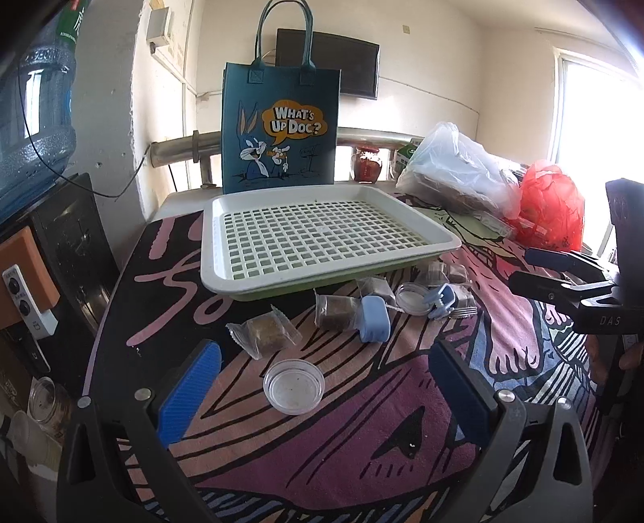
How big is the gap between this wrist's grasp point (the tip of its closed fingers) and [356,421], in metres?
0.071

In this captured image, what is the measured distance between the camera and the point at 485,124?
74.36 inches

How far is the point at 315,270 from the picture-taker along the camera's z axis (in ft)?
0.710

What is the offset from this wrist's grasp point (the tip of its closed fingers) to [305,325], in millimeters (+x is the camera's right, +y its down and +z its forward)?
(-16, 14, 82)

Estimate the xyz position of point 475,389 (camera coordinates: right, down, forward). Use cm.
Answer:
(5.2, 4.1, 6.6)

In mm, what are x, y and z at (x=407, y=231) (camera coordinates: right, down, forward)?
(127, -58, 361)

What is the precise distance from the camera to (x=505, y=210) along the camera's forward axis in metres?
0.430

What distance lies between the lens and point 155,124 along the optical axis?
16.75 inches

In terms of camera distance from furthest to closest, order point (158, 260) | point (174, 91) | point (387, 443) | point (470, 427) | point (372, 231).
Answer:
1. point (174, 91)
2. point (372, 231)
3. point (158, 260)
4. point (387, 443)
5. point (470, 427)

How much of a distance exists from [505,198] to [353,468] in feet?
1.855

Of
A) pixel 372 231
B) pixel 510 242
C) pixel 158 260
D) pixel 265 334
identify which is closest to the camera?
pixel 265 334

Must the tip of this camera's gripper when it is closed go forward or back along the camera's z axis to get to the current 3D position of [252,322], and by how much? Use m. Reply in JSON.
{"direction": "forward", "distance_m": 0.053}

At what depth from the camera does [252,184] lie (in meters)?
0.497

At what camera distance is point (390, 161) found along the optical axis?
69.3cm

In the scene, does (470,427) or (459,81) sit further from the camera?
(459,81)

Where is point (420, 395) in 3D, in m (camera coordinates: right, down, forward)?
(0.071, 0.093, 0.157)

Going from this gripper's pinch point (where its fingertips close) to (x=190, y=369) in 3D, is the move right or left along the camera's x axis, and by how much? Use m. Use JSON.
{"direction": "left", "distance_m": 0.050}

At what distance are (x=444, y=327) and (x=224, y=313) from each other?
211 mm

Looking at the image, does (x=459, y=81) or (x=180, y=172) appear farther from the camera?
(x=459, y=81)

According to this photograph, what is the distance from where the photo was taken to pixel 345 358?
0.186 metres

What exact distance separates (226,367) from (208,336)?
3.7 centimetres

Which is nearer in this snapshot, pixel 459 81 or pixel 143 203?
pixel 143 203

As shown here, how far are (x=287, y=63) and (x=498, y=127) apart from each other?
2127 mm

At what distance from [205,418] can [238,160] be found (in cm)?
47.6

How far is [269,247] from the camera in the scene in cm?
29.8

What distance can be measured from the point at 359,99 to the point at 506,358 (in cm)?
188.9

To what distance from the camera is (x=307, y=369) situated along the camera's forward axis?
173 mm
